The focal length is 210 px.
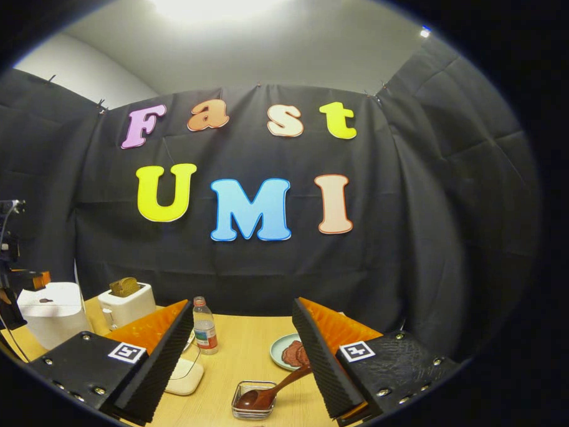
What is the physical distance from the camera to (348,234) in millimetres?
890

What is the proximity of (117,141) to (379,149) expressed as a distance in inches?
58.56

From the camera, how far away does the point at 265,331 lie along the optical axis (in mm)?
575

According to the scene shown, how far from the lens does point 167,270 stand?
2.530 ft

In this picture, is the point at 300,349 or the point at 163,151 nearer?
the point at 300,349

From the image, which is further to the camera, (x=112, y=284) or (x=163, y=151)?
(x=163, y=151)

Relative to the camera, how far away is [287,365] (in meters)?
0.377

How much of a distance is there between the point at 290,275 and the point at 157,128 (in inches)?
43.44

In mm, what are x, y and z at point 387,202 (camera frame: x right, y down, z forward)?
(515, -64, 894)

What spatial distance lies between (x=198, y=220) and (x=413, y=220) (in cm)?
97.2

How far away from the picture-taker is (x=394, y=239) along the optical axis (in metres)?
0.858

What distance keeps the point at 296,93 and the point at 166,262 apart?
1.245 metres

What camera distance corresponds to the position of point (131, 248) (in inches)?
29.61

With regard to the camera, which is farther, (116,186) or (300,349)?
(116,186)

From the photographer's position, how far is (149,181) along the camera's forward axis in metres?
0.803

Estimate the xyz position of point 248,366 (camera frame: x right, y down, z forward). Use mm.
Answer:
(-64, 456, 377)

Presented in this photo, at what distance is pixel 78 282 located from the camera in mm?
616
